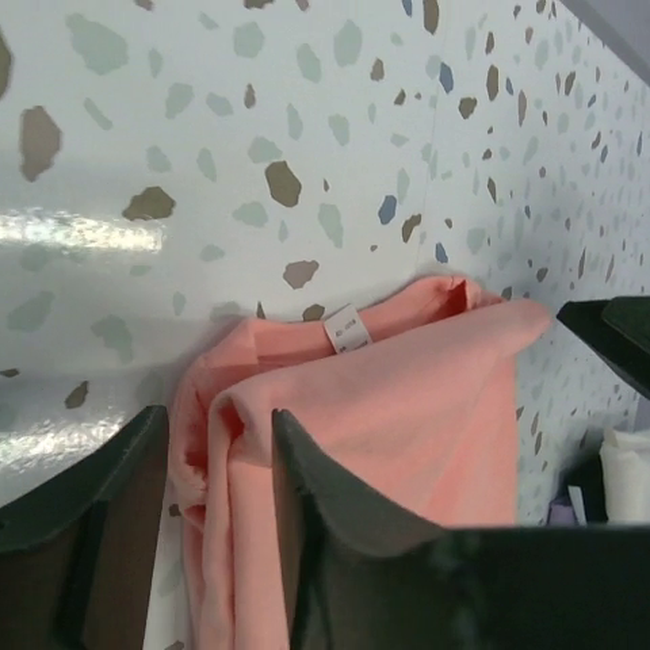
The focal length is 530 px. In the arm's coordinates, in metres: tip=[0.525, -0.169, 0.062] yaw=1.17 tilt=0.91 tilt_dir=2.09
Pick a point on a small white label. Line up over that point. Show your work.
Small white label: pixel (343, 328)
Going straight down, the gripper lands at: (137, 381)
Error right in the picture ≈ 0.105 m
Error up in the picture ≈ 0.010 m
Picture right, in the arm's axes = (cos(yaw), sin(yaw)) = (cos(1.17), sin(1.17)) = (0.390, 0.921)
Picture up, in the arm's axes = (-sin(yaw), cos(yaw)) = (-0.921, 0.390)
Move = error right · picture right + error up · picture up = 0.105 · (0.390, 0.921) + 0.010 · (-0.921, 0.390) = (0.032, 0.101) m
Target = tip + move = (0.525, -0.169) + (0.032, 0.101) = (0.557, -0.068) m
Length of the move = √(0.032² + 0.101²) = 0.106 m
Already lined up (within 0.02 m)? 0.106 ≥ 0.02, so no
